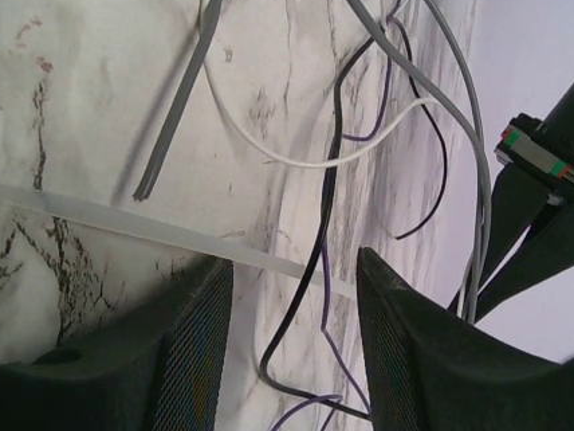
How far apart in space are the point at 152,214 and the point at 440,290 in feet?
2.101

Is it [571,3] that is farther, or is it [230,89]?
[571,3]

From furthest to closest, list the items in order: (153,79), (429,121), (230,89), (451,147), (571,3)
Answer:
(571,3)
(451,147)
(429,121)
(230,89)
(153,79)

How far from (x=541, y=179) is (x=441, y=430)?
0.197 meters

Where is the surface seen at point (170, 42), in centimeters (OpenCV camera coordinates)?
(-2.6, -3.9, 11.8)

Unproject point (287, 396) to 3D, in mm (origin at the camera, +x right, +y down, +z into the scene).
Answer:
(0, 78, 229)

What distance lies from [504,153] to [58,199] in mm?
196

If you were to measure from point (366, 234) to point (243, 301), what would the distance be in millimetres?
146

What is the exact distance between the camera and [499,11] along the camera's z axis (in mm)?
673

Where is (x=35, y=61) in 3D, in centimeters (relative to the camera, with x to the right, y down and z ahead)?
(-4.2, -2.6, 8.7)

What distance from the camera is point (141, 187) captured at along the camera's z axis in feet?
0.371

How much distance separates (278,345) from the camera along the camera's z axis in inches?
8.22

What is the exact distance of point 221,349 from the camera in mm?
122

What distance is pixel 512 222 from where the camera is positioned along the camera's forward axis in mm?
228

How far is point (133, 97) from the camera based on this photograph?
0.110 metres

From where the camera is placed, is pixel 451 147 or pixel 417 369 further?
pixel 451 147

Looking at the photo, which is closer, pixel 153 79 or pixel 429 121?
pixel 153 79

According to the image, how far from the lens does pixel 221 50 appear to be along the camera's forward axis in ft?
0.447

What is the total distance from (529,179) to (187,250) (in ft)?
0.530

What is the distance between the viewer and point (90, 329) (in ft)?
0.362

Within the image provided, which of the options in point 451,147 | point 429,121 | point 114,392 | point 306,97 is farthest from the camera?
point 451,147

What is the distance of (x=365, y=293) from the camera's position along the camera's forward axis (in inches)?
4.76

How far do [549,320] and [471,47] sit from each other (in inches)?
14.09
